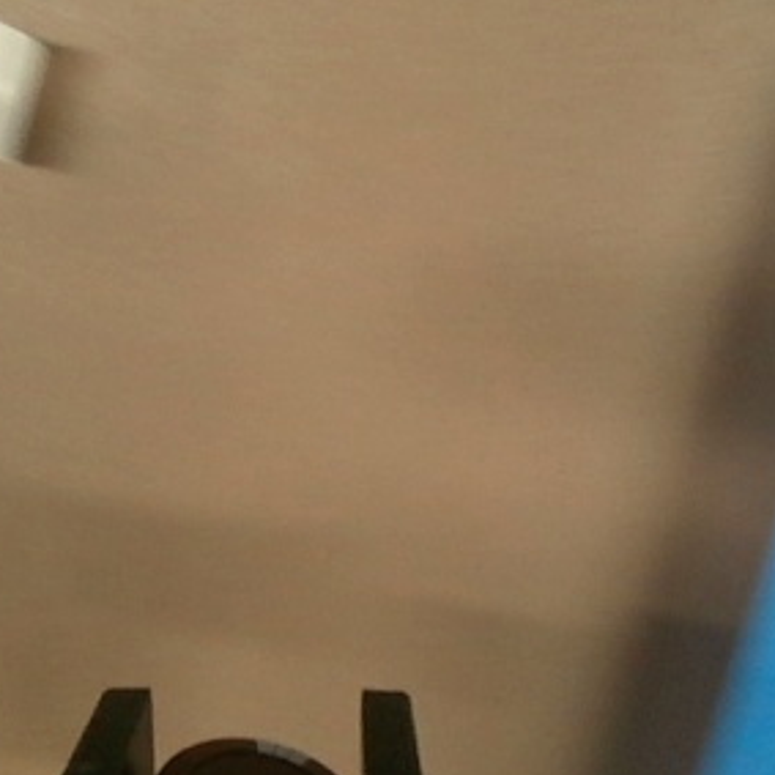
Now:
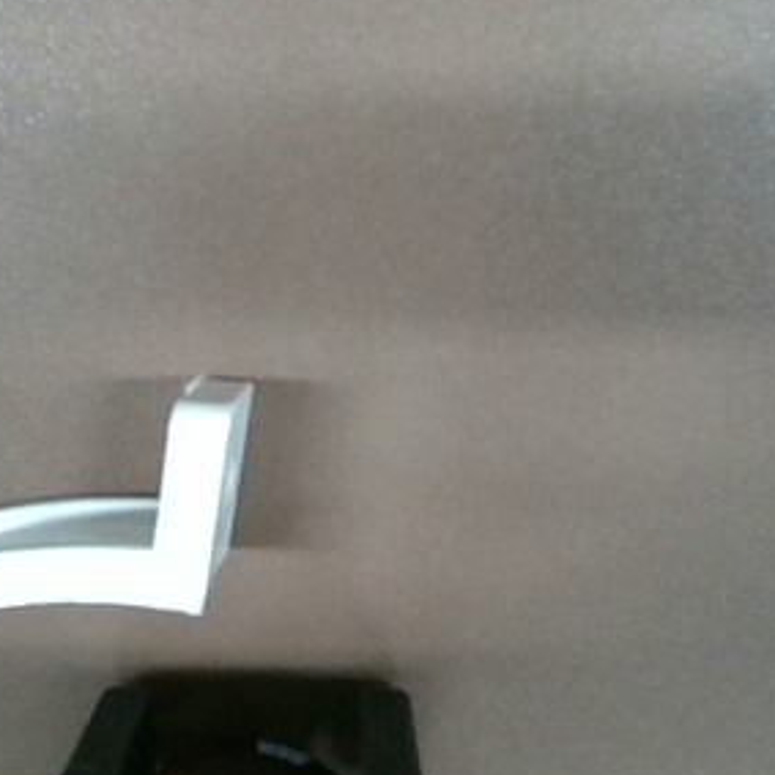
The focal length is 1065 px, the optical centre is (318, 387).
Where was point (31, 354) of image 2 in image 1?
out of view
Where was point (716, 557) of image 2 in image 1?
[330, 216]
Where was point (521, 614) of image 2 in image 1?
[192, 238]
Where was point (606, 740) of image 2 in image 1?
[242, 346]
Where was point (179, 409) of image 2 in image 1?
out of view
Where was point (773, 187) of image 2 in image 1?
out of view
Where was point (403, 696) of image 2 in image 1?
on the gripper
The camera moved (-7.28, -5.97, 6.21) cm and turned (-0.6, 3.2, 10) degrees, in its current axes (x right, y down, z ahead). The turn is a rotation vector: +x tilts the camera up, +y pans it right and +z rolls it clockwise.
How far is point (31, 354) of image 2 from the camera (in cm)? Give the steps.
In image 1: out of view, so can't triangulate
Depth ≈ 14.7 cm
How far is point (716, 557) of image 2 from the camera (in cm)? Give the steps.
In image 1: (330, 216)
Lens distortion: small
Corrected for the turn = (330, 216) rotated by (0.6, -3.2, -10) degrees = (240, 210)
Parallax in x = 240 − 716 = -476 px
Pixels from centre = 240 − 318 = -78 px
Depth = (focal length × move right − pixels from centre × move ahead) ÷ parallax = (1065 × (-7.28) − (-78) × 6.21) ÷ (-476) = (-7753.2 − (-484.38)) ÷ (-476) = -7268.82 ÷ (-476) = 15.3 cm
